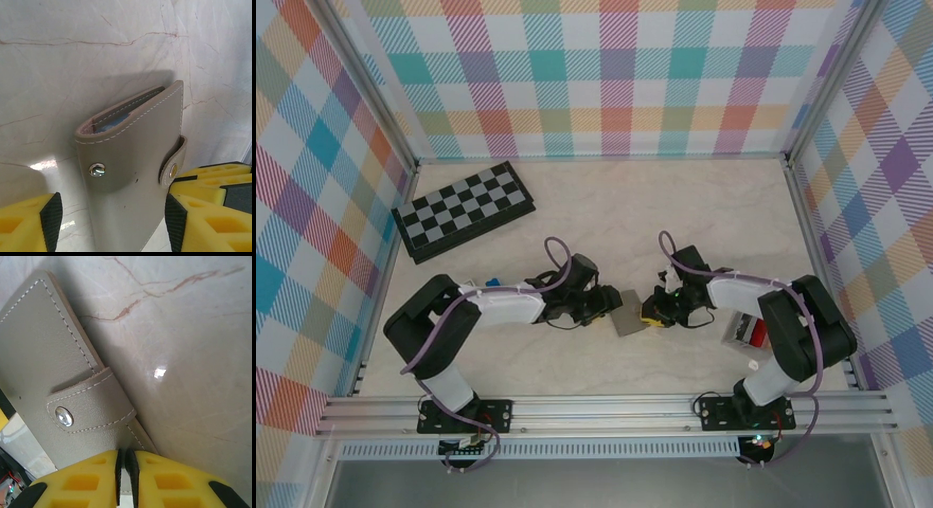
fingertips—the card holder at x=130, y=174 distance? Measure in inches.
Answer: about 0.7 inches
